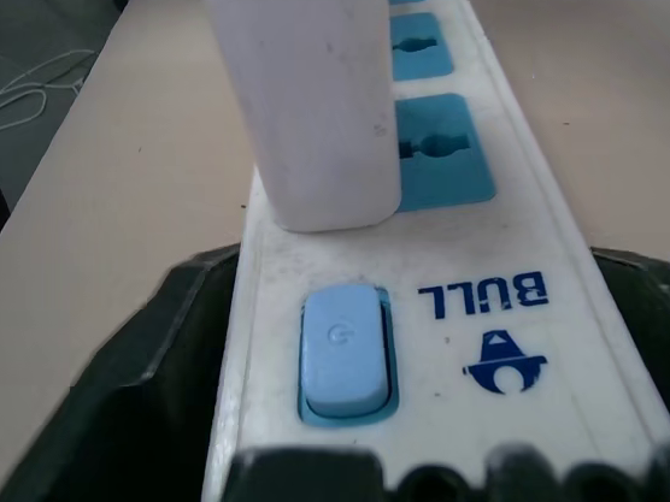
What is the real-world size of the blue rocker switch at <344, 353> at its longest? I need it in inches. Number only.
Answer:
0.7
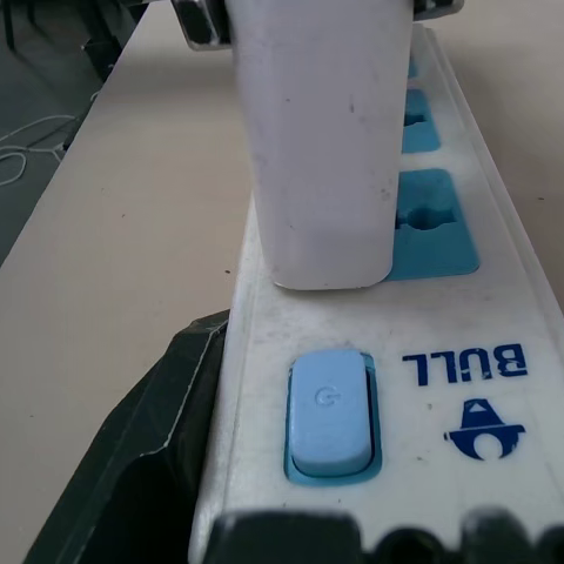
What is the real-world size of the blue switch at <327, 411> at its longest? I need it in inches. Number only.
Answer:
0.7
